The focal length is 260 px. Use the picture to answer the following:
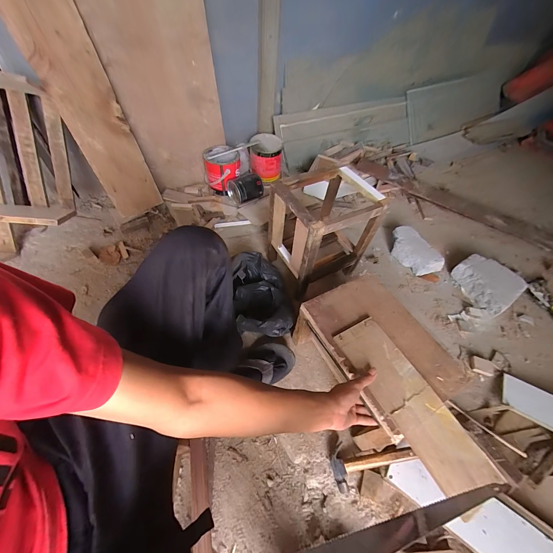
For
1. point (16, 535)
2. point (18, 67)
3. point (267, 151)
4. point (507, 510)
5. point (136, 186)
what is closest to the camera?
point (16, 535)

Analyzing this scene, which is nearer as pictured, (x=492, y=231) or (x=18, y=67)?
(x=18, y=67)

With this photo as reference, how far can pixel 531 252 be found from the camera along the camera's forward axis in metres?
1.110

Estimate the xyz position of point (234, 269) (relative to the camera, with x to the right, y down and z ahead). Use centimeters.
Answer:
(-12.8, -2.3, 79.6)

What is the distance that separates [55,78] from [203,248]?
2.753ft

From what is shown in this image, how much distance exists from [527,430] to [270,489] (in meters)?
0.681

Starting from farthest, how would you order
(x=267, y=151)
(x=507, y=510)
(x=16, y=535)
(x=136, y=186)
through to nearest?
(x=267, y=151), (x=136, y=186), (x=507, y=510), (x=16, y=535)

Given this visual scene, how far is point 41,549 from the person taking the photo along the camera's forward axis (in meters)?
0.262

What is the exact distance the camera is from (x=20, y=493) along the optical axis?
11.03 inches

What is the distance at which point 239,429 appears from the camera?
0.359 meters

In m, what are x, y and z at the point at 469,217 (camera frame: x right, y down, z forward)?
(0.909, -0.276, 1.223)

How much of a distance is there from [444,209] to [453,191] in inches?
6.66

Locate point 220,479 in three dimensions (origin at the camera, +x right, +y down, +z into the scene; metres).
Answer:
(-0.135, 0.486, 0.620)

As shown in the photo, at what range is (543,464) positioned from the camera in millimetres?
621

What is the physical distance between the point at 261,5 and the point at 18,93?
33.96 inches

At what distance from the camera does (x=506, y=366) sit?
2.588 feet

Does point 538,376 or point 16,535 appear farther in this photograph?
point 538,376

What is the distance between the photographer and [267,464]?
2.103 ft

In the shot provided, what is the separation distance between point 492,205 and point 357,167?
0.684 m

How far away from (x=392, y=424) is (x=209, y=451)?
44.8 cm

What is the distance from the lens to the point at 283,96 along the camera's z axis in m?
1.271

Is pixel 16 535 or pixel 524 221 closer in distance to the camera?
pixel 16 535

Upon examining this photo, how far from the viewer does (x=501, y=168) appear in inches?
59.21
